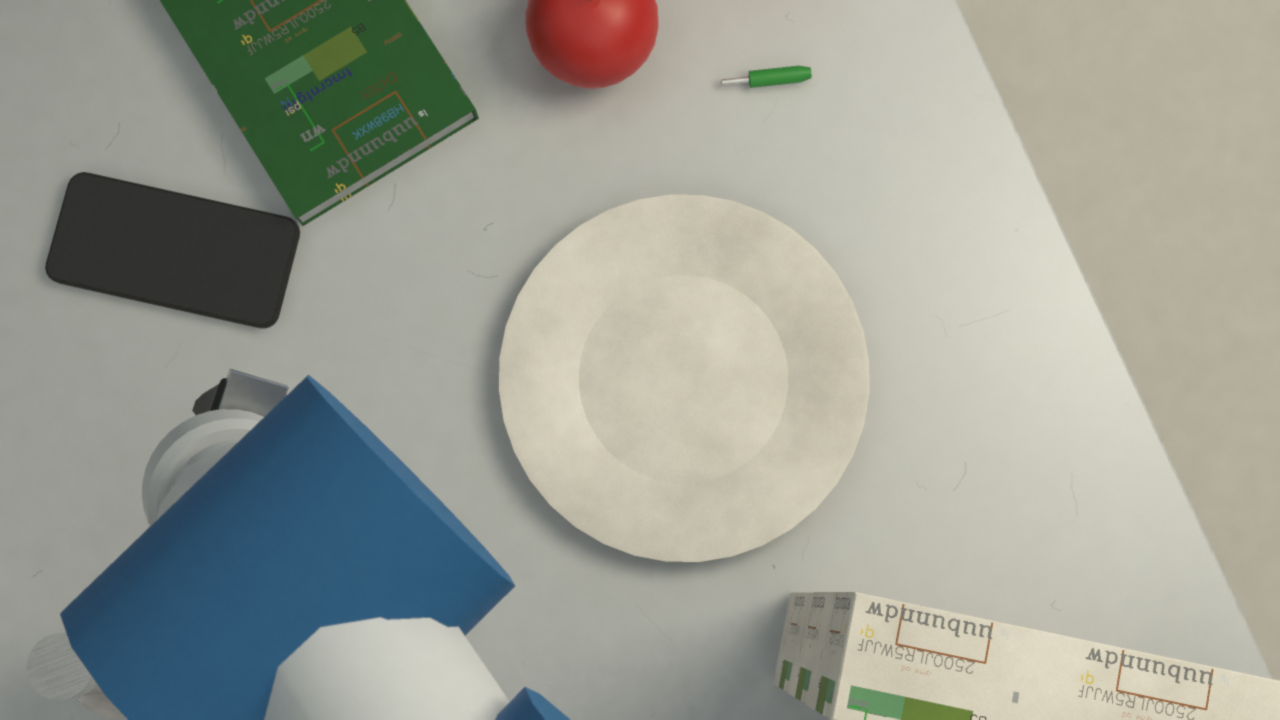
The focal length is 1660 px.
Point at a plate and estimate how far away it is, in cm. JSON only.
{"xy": [684, 378], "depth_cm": 100.1}
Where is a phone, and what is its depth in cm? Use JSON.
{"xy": [173, 250], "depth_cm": 100.6}
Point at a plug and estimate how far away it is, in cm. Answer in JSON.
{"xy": [772, 76], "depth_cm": 102.1}
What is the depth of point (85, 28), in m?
1.034
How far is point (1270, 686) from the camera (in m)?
0.698
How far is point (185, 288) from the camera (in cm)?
100.3
